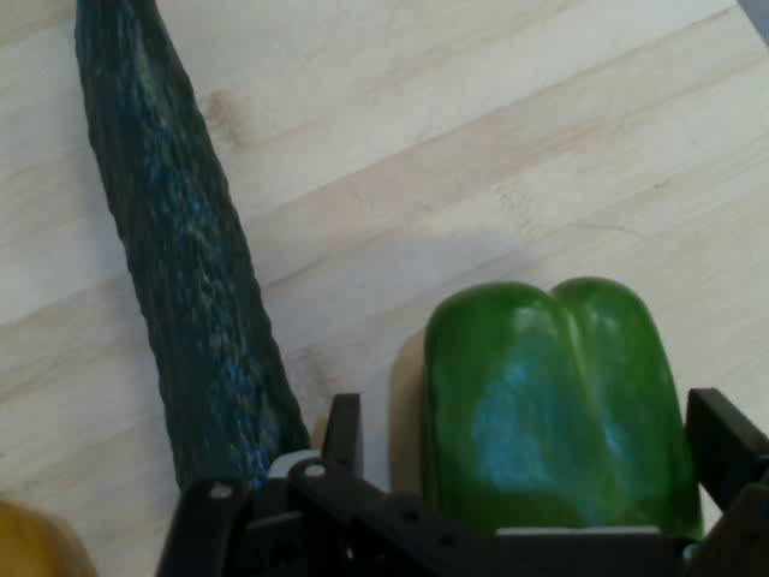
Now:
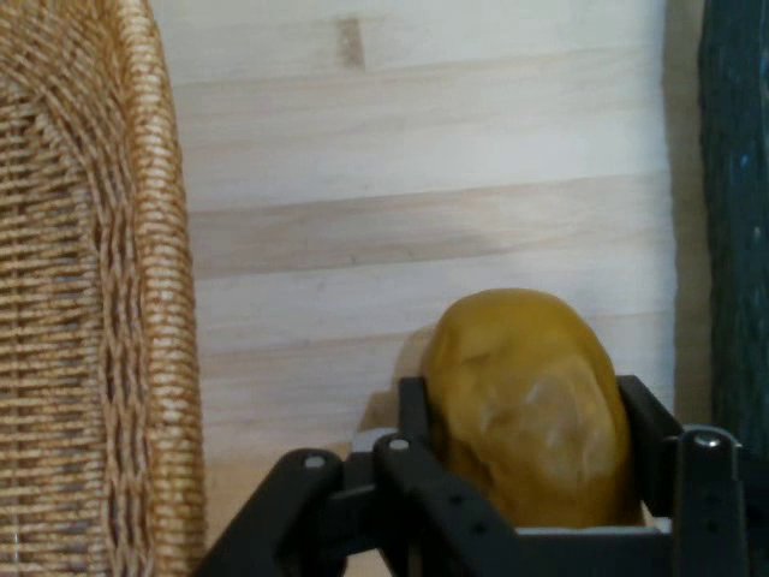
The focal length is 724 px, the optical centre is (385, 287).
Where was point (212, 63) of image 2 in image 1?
out of view
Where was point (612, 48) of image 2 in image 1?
[45, 164]
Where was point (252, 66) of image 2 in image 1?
out of view
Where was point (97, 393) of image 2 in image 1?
out of view
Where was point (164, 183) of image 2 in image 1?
out of view
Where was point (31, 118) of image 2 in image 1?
out of view
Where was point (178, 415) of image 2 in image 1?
out of view
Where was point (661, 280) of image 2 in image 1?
[143, 391]
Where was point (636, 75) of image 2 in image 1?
[75, 184]
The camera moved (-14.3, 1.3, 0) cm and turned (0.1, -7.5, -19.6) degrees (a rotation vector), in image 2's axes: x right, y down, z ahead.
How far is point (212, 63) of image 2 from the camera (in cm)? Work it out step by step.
Match in image 1: out of view, so can't triangulate
Depth ≈ 26.4 cm
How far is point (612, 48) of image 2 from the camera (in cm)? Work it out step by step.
Match in image 1: (45, 164)
Lens distortion: small
With the camera's turn undone = (45, 164) rotated by (-0.1, 7.5, 19.6) degrees = (210, 84)
Disparity in x = 210 − 612 = -402 px
Pixels from centre = 210 − 385 = -175 px
Depth = (focal length × move right − pixels from centre × move ahead) ÷ disparity = (724 × (-14.3) − (-175) × 0) ÷ (-402) = (-10353.2 − 0) ÷ (-402) = -10353.2 ÷ (-402) = 25.8 cm
